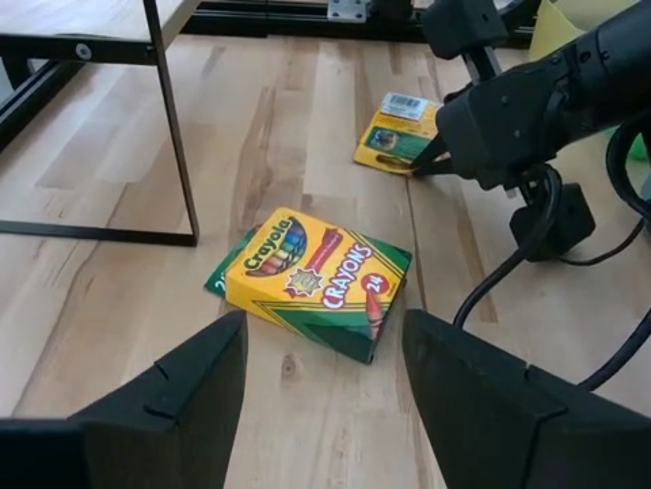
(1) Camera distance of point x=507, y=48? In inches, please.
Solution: Around 23.1in
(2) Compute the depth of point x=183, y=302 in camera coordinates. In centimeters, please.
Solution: Around 27.4cm
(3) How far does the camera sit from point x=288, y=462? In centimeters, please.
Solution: Around 21.3cm
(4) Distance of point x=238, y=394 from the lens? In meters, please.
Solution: Around 0.091m
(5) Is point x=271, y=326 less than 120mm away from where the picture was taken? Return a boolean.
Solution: False
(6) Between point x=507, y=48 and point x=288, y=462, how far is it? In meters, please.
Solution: Around 0.576m
